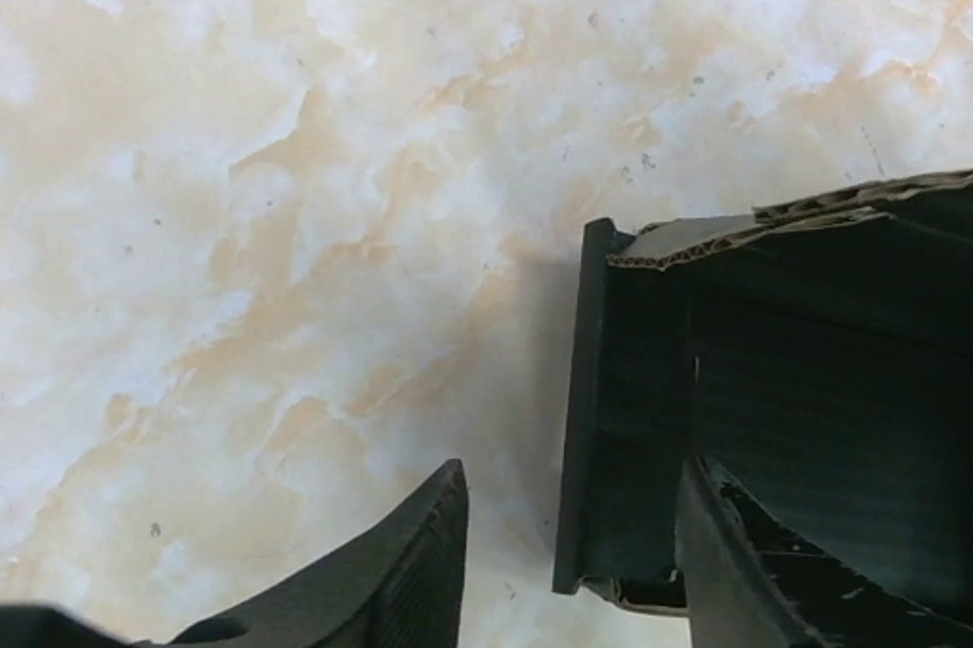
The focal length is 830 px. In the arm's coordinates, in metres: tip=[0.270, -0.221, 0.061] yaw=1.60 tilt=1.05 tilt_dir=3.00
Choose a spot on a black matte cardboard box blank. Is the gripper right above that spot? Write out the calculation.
Black matte cardboard box blank: at (849, 341)
Spot straight below the gripper: (519, 482)
Gap right in the image ≈ 0.084 m
Gap up in the image ≈ 0.037 m
Image right, in the arm's axes = (cos(yaw), sin(yaw)) = (cos(1.60), sin(1.60)) = (-0.029, 1.000)
Image up, in the arm's axes = (-sin(yaw), cos(yaw)) = (-1.000, -0.029)
Move = gap right × image right + gap up × image up = 0.084 × (-0.029, 1.000) + 0.037 × (-1.000, -0.029) = (-0.039, 0.083) m
Goal = tip + move = (0.270, -0.221) + (-0.039, 0.083) = (0.231, -0.138) m
Distance to move = √((-0.039)² + 0.083²) = 0.092 m
Lined up (within 0.02 m)? 0.092 ≥ 0.02, so no
